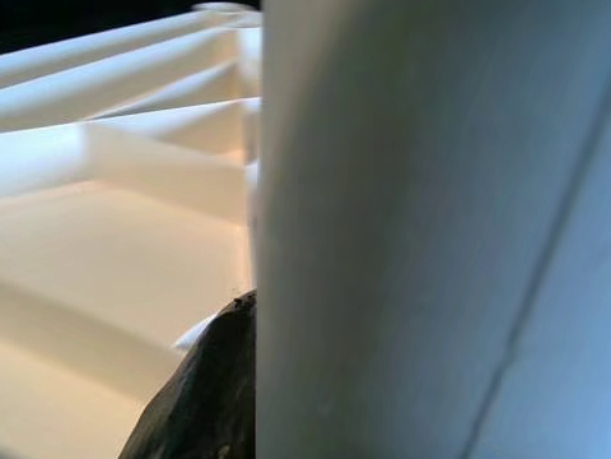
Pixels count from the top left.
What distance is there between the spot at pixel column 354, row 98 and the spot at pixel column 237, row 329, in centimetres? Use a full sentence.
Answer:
The direct distance between the spot at pixel column 354, row 98 and the spot at pixel column 237, row 329 works out to 3.6 cm.
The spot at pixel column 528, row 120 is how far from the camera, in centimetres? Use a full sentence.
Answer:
Seen from the camera, the spot at pixel column 528, row 120 lies at a depth of 4.2 cm.
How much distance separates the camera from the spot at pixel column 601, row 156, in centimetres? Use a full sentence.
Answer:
From where the picture was taken, the spot at pixel column 601, row 156 is about 4.3 cm away.
